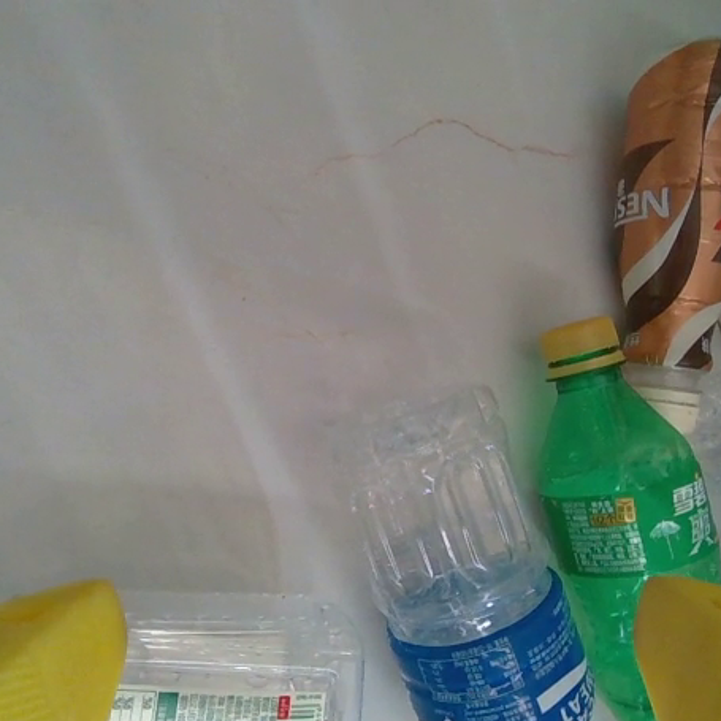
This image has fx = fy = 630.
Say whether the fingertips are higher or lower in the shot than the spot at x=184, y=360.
lower

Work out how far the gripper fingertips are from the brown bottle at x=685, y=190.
0.232 m

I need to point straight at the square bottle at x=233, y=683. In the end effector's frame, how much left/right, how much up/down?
left 0.037 m, down 0.070 m

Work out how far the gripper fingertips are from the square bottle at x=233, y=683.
0.090 m

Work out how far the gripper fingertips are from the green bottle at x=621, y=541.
0.158 m

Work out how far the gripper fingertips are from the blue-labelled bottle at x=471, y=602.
0.111 m

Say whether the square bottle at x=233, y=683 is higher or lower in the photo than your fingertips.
lower

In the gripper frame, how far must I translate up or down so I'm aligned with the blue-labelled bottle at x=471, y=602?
down 0.075 m

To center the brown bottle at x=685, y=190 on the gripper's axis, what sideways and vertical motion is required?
right 0.126 m, up 0.032 m

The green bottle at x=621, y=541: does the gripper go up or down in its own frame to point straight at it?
down

